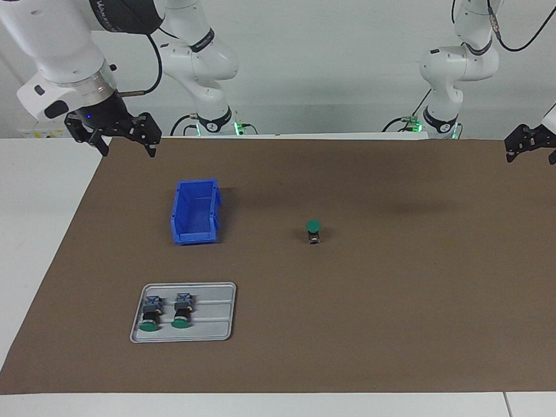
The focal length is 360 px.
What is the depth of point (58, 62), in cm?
48.2
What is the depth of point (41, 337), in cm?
84.2
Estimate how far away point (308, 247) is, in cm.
99.4
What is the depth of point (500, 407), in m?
0.77
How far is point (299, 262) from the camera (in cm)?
96.9
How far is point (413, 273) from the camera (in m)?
0.96
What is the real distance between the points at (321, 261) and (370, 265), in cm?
13.4
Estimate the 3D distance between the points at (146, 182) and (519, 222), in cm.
114.5
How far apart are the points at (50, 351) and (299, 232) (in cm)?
65.0
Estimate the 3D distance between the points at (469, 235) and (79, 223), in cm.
112.2
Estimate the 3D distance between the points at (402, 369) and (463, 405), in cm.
14.3
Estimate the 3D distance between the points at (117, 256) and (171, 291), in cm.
19.9
